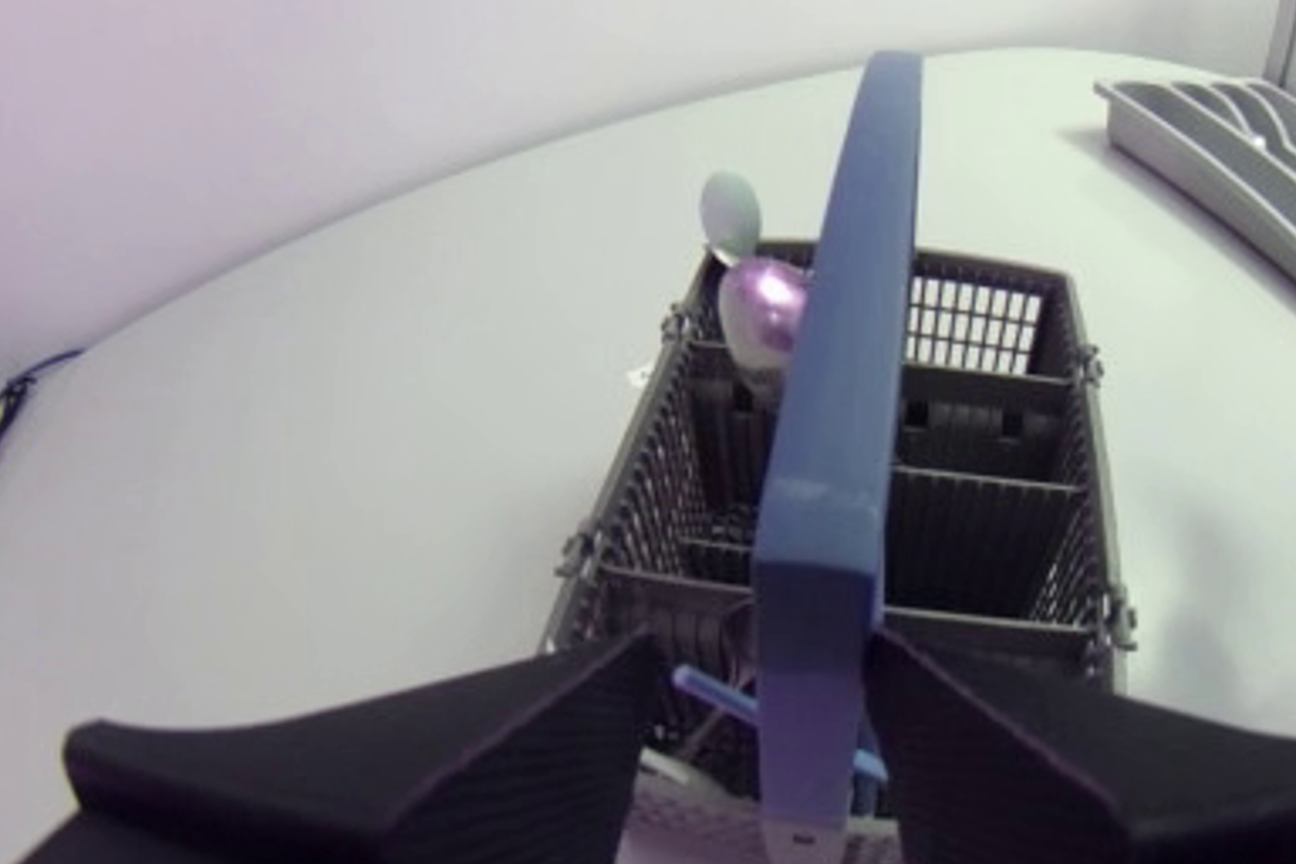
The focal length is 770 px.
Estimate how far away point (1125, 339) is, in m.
0.437
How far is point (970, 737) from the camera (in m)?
0.068
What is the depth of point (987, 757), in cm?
6.4
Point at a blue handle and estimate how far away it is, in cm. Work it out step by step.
Location: (828, 484)
Edge pixels: (769, 460), (890, 471)
Apparent span = √((890 − 769)² + (471 − 460)²) = 121 px
Actual span ≈ 1.7 cm
Distance from the camera = focal length × actual span ÷ apparent span = 770 × 1.7 ÷ 121 = 10.8 cm
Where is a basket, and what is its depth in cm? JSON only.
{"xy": [1000, 534], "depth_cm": 25.9}
